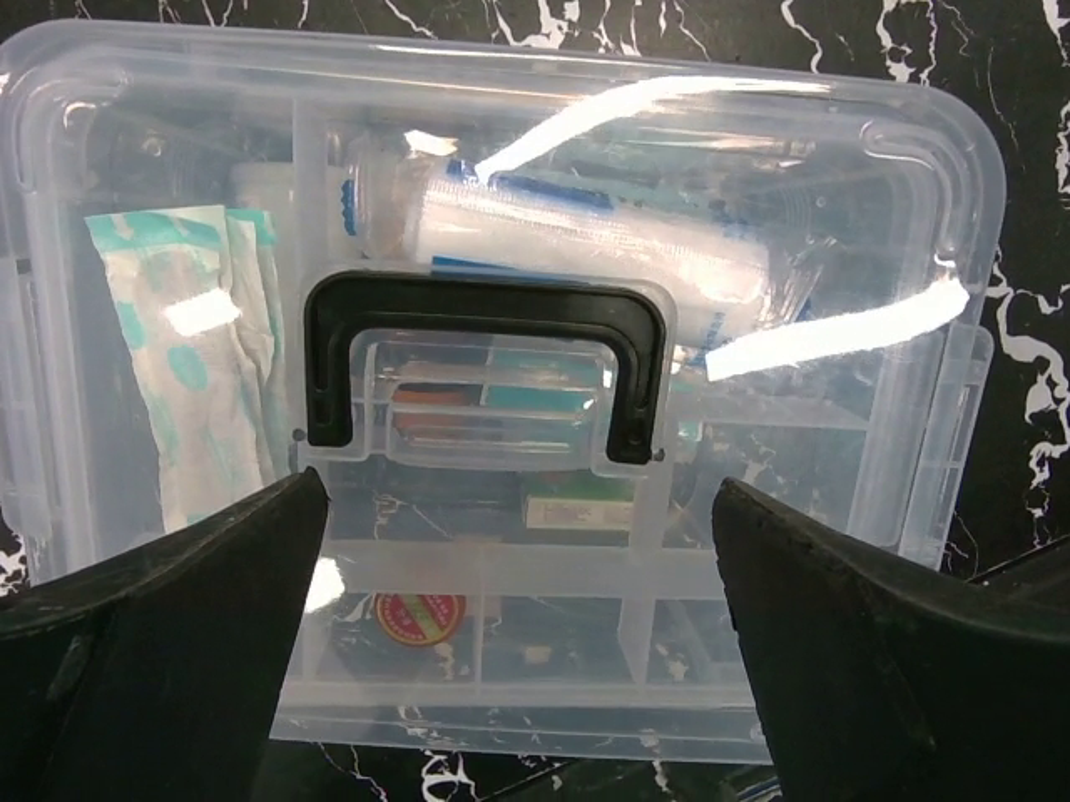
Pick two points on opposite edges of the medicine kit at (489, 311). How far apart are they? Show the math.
Real size ≈ 17.6 cm
Edge pixels: (463, 746), (506, 49)
Apparent size = √((506 − 463)² + (746 − 49)²) = 698 px
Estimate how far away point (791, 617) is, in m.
0.104
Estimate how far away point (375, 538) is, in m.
0.167
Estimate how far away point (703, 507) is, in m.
0.169
